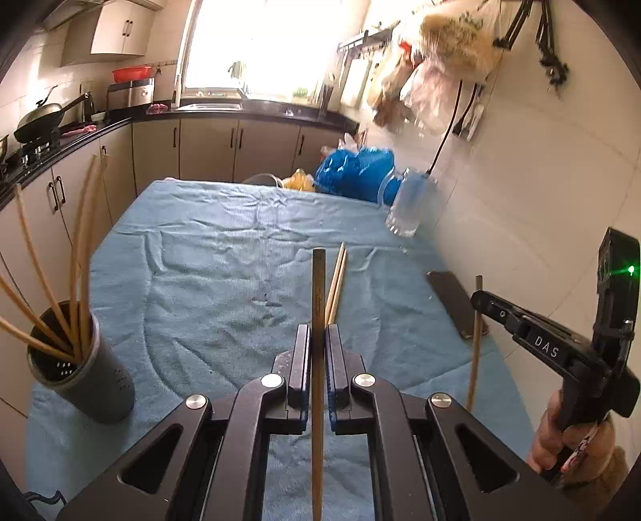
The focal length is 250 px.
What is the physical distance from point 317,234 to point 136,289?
33.2 centimetres

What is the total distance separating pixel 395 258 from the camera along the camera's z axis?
18.77 inches

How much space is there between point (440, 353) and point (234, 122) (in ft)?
4.799

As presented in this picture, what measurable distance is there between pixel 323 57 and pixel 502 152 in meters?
1.690

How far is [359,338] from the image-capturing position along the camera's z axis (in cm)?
31.0

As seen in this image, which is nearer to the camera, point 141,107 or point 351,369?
point 351,369

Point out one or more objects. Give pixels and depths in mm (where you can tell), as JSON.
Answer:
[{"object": "blue cloth", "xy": [200, 257], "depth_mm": 348}, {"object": "dark holder", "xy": [86, 377]}]

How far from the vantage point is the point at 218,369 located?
0.231 m

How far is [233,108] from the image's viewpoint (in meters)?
1.232

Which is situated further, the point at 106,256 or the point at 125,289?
the point at 106,256

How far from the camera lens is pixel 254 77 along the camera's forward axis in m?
1.453

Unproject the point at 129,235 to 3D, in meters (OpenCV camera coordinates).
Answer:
(-0.332, -0.057, 0.335)

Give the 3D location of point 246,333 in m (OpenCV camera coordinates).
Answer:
(-0.085, 0.077, 0.275)

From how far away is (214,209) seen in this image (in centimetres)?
45.5

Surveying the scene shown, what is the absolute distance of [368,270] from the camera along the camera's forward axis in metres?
0.425

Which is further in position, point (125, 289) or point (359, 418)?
point (125, 289)

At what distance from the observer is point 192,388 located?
0.673ft

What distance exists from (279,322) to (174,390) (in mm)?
153
